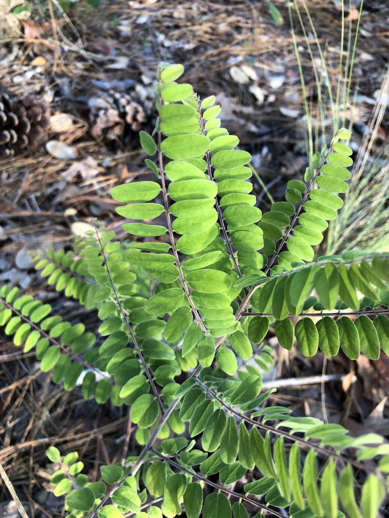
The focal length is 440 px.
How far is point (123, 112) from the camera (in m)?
0.577
